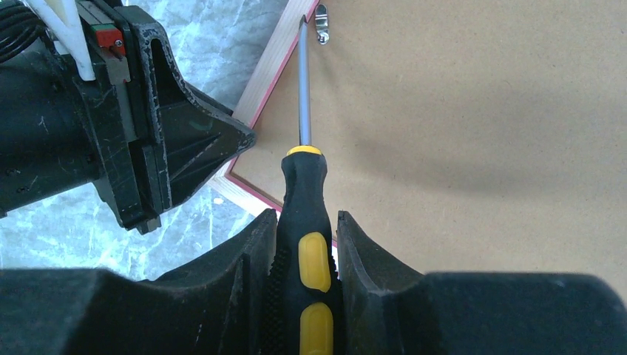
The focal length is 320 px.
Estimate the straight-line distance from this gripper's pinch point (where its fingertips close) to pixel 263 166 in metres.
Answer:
0.099

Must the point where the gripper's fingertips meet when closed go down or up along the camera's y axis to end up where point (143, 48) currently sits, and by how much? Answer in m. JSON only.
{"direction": "up", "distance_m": 0.064}

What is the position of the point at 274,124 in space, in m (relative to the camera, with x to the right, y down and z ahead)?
(-0.032, -0.037, 0.228)

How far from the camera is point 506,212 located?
215mm

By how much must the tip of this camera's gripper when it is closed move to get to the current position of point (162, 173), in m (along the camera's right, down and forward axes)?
(-0.069, -0.020, 0.004)

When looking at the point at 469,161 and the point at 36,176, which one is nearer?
the point at 36,176

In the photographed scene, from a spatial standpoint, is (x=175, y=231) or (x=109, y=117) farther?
(x=175, y=231)

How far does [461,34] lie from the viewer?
195mm

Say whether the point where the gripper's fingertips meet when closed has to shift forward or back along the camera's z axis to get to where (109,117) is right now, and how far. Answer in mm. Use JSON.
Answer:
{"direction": "back", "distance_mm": 34}

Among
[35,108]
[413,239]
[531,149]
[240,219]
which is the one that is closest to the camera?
[35,108]

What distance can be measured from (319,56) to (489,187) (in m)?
0.143

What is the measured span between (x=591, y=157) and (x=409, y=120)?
0.114 metres

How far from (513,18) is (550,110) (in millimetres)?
60

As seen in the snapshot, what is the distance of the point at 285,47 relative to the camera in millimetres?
210

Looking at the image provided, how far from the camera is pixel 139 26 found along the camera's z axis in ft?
0.360

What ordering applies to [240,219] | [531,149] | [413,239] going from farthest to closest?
[240,219], [413,239], [531,149]

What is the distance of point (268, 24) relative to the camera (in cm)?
22.2

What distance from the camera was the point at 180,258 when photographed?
283 mm

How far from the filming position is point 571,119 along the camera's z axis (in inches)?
7.68

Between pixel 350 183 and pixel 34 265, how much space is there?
33.0 cm

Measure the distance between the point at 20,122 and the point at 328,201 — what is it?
172 mm

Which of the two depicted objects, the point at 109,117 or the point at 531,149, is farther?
the point at 531,149

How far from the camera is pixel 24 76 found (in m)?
0.113

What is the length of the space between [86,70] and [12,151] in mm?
42

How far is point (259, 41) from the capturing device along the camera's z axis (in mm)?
226

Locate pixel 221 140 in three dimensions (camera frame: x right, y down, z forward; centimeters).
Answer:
(-5.9, -2.2, 19.4)

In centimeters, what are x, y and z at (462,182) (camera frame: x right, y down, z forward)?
(9.6, 0.4, 21.5)
